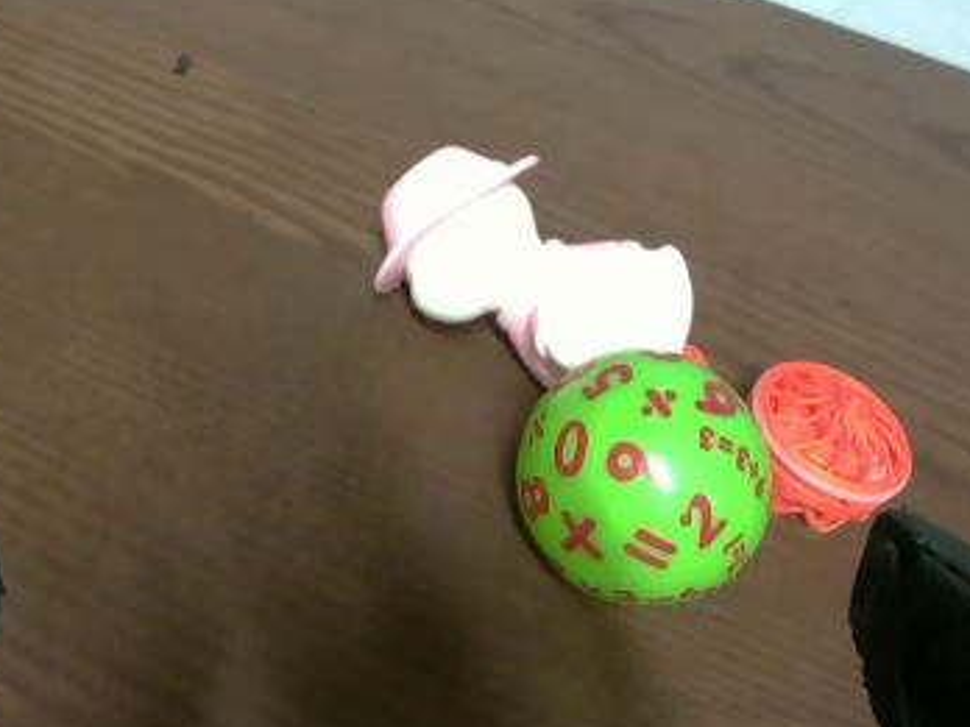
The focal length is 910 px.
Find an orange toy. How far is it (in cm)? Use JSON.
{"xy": [840, 449], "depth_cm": 27.8}
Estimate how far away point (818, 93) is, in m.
0.494
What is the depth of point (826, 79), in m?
0.510
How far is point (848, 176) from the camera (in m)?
0.439
